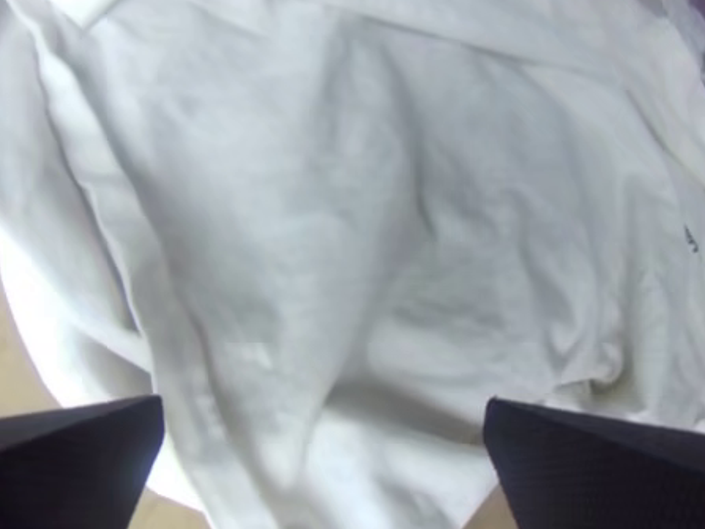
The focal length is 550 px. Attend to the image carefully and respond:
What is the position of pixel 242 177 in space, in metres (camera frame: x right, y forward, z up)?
(-0.044, 0.215, 0.035)

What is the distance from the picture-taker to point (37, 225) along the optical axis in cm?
14.2

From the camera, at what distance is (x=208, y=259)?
194mm

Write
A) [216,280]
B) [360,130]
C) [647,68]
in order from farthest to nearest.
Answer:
[647,68] > [360,130] > [216,280]

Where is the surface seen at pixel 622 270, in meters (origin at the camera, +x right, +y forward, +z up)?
(0.145, 0.268, -0.003)

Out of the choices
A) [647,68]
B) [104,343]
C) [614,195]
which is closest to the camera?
[104,343]

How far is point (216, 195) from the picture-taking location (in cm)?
20.6

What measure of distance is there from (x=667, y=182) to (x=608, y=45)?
11.1 cm

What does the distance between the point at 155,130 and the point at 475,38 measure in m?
0.19

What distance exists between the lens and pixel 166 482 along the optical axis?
0.16m

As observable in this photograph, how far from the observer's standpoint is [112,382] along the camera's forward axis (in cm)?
15.4

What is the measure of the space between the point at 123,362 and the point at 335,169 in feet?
0.40

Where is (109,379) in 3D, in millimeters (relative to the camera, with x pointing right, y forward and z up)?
(-75, 154, -36)

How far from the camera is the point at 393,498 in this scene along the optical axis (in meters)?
0.16

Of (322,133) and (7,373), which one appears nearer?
(7,373)

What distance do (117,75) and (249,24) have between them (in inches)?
2.93

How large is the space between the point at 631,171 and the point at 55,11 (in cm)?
32.9

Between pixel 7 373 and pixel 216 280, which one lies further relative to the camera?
pixel 216 280

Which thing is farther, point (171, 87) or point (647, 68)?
point (647, 68)

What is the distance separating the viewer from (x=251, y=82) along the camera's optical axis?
234 millimetres

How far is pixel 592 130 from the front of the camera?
1.029 feet

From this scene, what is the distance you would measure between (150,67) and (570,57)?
255mm

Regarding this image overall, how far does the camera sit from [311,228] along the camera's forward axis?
0.22 meters
